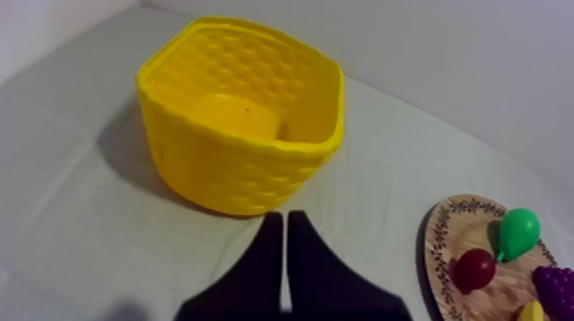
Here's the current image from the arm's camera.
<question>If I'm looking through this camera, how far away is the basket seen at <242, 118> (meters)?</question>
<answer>0.472</answer>
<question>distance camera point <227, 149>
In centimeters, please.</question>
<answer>27.5</answer>
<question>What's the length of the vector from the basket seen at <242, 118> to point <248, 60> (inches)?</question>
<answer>3.1</answer>
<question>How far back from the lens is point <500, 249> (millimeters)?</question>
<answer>439</answer>
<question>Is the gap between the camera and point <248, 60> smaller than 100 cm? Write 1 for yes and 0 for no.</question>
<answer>1</answer>
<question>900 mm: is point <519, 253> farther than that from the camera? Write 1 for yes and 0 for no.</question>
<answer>0</answer>
